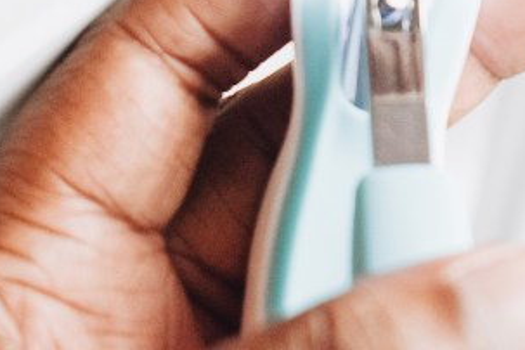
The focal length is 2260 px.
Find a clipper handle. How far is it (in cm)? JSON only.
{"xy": [408, 219], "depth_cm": 32.0}
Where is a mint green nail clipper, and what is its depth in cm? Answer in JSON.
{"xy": [366, 125], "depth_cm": 33.5}
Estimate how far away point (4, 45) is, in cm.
31.8
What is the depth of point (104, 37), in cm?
33.6
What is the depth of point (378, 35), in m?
0.336
